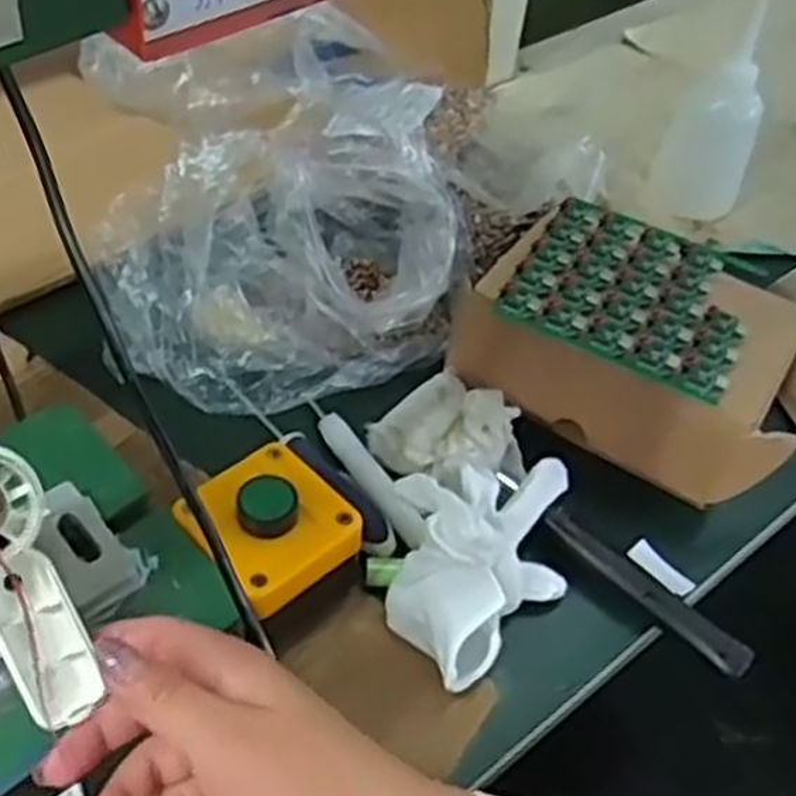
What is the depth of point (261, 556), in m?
0.440
